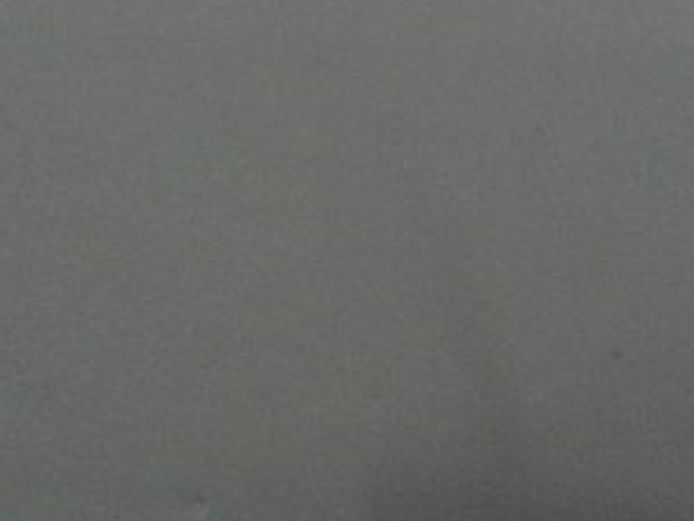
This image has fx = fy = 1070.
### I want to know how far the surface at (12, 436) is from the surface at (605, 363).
9.6 cm

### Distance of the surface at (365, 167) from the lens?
18.4 cm

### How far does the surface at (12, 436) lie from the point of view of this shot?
18.1 cm

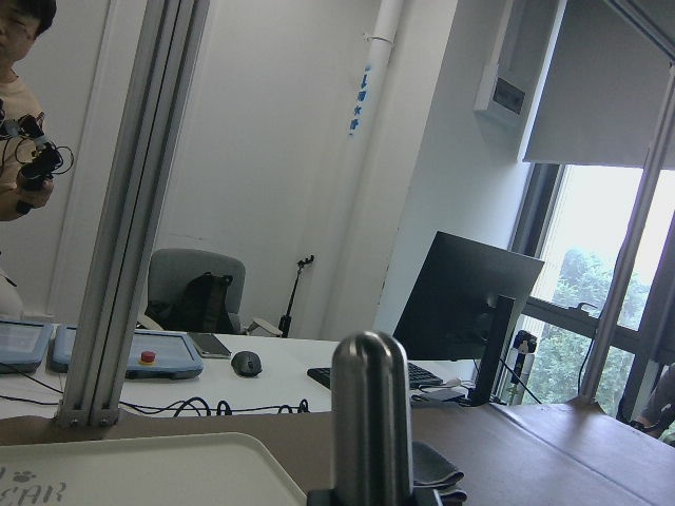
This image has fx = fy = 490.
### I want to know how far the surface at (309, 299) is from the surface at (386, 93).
123.1 cm

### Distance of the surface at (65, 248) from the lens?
231.8 cm

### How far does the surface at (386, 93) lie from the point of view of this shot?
267.0 cm

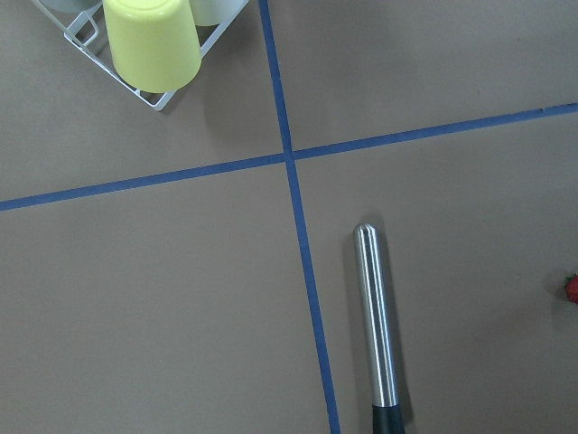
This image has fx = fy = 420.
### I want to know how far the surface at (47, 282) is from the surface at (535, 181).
51.1 cm

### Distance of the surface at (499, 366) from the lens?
41.2 cm

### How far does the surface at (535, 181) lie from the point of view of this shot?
42.4 cm

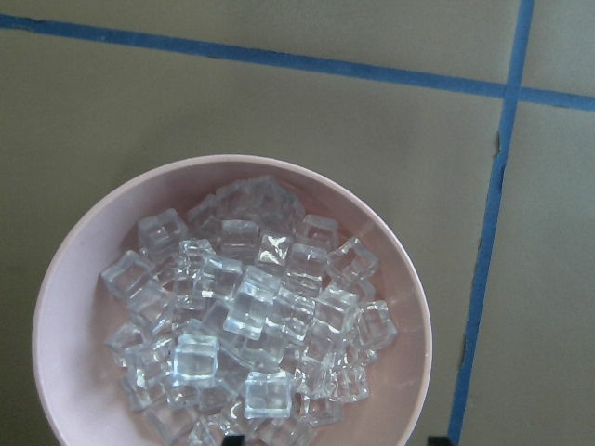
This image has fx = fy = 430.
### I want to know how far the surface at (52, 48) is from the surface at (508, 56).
32.0 cm

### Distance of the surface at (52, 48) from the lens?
29.8 cm

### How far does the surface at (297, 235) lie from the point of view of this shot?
26.0 cm

